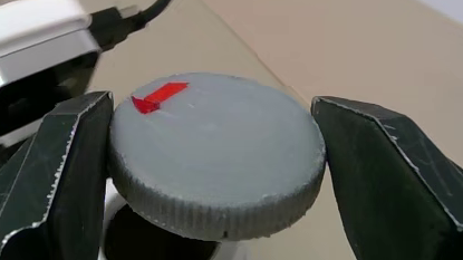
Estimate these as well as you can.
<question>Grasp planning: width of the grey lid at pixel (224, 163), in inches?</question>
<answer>The grey lid at pixel (224, 163): about 1.7 in.</answer>
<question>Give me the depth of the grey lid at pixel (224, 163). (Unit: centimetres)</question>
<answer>Around 8.6 cm.</answer>
